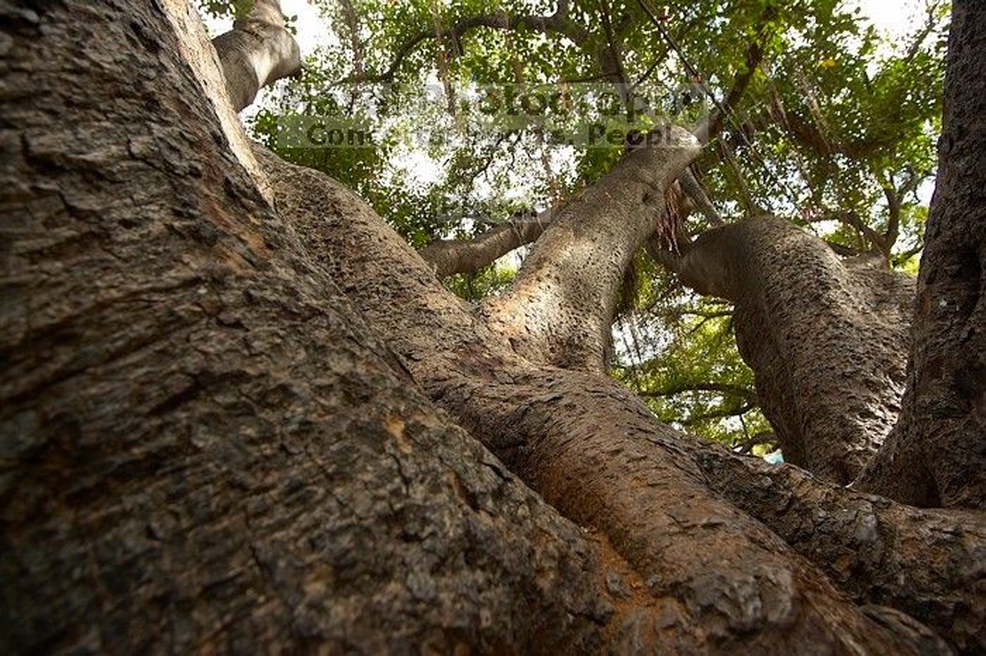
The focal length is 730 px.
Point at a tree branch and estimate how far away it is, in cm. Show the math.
Position in the image: (590, 259)
Endpoints: (526, 352), (678, 130)
Size in the image = √((678 - 526)² + (352 - 130)²) = 269 px
True size ≈ 110.0 cm
Distance = focal length × true size / size in the image = 730 × 110.0 / 269 = 298.5 cm
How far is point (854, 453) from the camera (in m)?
2.194
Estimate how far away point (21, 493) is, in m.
0.970
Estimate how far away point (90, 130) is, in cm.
117.1
